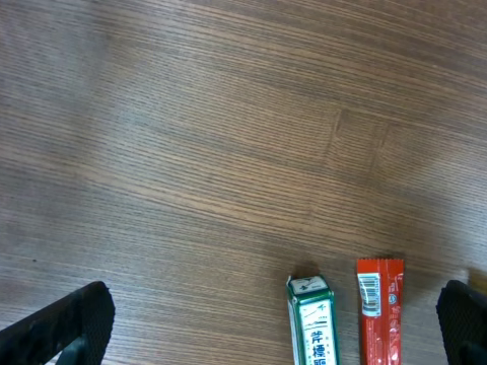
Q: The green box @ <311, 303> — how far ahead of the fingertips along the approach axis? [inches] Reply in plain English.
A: 3.7 inches along the approach axis.
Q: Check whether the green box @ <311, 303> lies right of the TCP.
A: yep
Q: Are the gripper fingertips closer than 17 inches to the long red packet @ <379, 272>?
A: yep
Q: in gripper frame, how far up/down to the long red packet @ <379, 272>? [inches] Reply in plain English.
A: Shift 3.8 inches down.
